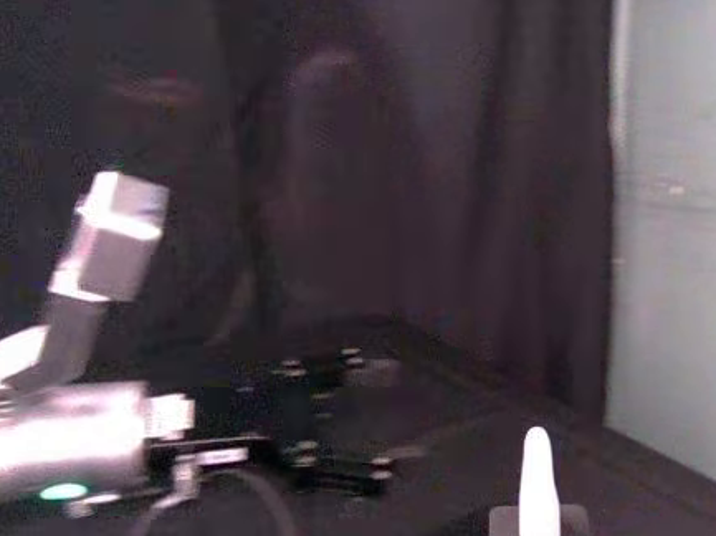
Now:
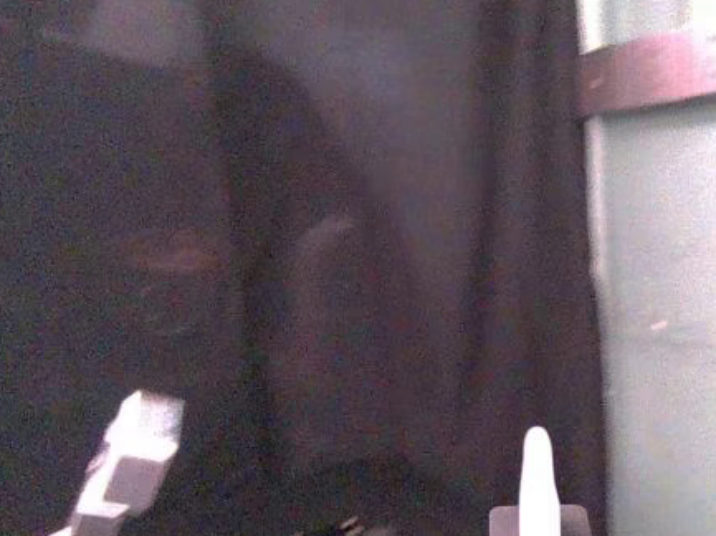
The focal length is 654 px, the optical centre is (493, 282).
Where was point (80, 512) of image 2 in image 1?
[55, 291]
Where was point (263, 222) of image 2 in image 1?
[256, 50]
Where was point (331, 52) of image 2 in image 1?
out of view
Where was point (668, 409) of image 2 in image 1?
[678, 277]
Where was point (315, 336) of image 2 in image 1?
[312, 182]
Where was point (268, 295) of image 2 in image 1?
[262, 133]
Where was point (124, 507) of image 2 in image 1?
[106, 294]
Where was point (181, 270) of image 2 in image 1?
[166, 97]
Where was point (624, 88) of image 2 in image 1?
out of view
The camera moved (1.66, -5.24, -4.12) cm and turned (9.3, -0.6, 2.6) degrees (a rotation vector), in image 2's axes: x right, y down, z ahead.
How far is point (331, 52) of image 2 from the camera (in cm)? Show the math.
Match in image 1: out of view, so can't triangulate
Estimated depth ≈ 81.6 cm
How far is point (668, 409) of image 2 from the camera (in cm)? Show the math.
Match in image 1: (678, 277)
Lens distortion: small
Without the rotation = (678, 277) rotated by (-9.3, 0.6, -2.6) degrees = (690, 375)
Parallax in y = 375 - 409 = -34 px
Pixels from centre = 375 - 282 = 93 px
Depth = (focal length * move down - pixels from centre * move ahead) / parallax = (654 * (-5.24) - 93 * (-4.12)) / (-34) = (-3426.96 - (-383.16)) / (-34) = -3043.8 / (-34) = 89.5 cm
